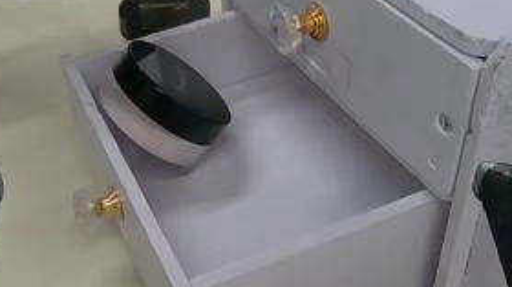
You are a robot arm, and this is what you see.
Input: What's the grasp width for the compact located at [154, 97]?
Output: approximately 5.0cm
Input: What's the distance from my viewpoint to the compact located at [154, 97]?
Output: approximately 28.0cm
